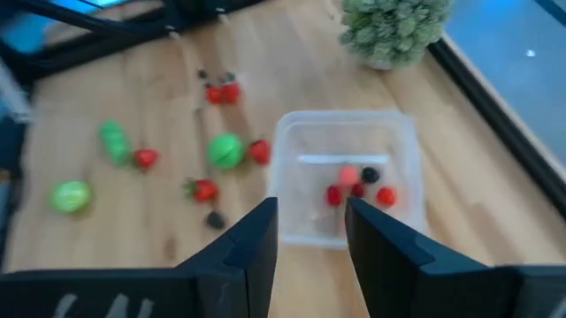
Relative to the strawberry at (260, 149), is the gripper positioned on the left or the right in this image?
right

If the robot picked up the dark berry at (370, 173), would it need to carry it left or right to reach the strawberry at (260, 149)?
left

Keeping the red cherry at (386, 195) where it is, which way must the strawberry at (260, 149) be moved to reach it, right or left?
right

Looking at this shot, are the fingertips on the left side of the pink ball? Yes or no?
yes

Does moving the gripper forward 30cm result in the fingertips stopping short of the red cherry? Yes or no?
no

